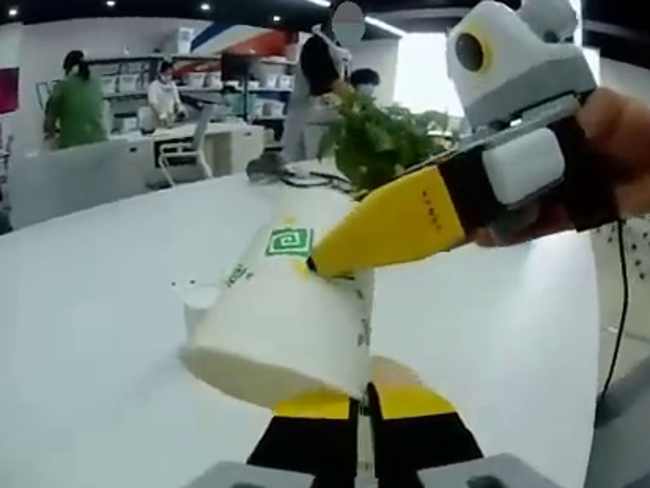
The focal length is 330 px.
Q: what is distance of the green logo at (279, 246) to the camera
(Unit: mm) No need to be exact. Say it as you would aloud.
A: One hundred twenty-two millimetres.
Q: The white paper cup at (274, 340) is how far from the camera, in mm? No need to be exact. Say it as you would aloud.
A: Ninety-nine millimetres.
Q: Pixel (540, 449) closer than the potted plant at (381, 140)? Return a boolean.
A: True
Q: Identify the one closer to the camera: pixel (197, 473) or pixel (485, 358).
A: Pixel (197, 473).
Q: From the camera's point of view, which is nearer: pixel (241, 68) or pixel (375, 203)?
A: Pixel (375, 203).
